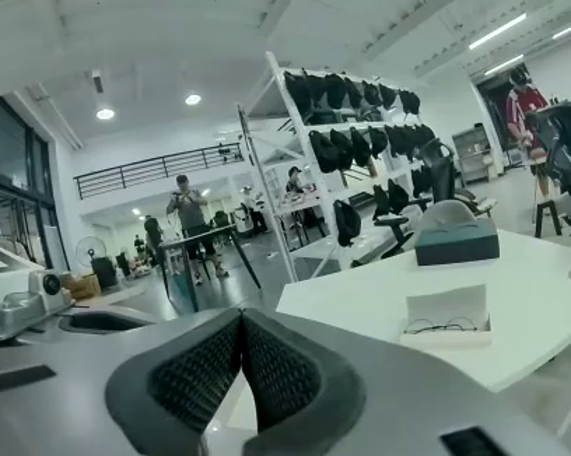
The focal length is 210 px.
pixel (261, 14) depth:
1.55 m
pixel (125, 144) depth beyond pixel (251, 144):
3.82 m
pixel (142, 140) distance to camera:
5.69 m
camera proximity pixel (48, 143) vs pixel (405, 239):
pixel (405, 239)
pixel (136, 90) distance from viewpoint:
3.86 m
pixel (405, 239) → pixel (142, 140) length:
7.62 m
